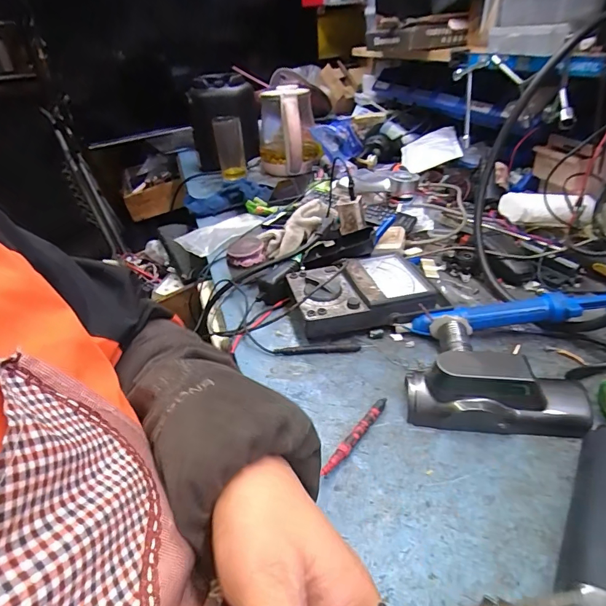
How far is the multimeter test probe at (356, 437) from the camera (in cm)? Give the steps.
Edges: (384, 398), (322, 477)
Actual span ≈ 9.1 cm
Span in pixels = √((384 - 322)² + (477 - 398)²) = 100 px
Focal length ≈ 410 px
Depth = focal length · actual span / span in pixels = 410 · 9.1 / 100 = 37.3 cm
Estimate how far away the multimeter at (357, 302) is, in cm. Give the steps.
Edges: (302, 328), (444, 295)
Actual span ≈ 18.7 cm
Span in pixels = √((444 - 302)² + (328 - 295)²) = 146 px
Depth = focal length · actual span / span in pixels = 410 · 18.7 / 146 = 52.5 cm
